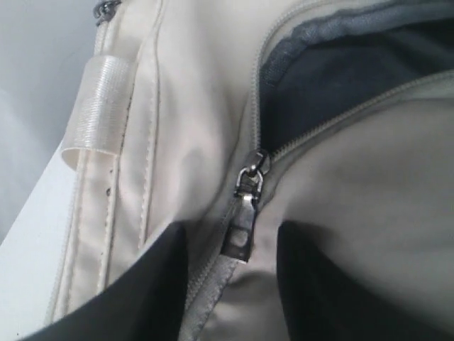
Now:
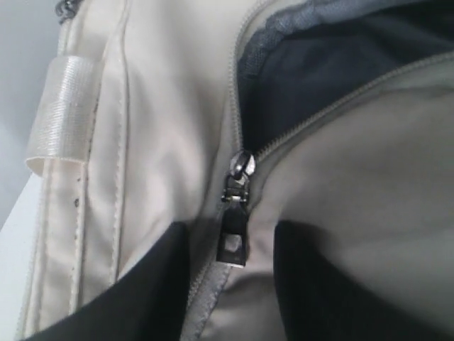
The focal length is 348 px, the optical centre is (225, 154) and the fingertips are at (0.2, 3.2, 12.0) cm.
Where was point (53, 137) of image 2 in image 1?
[90, 130]
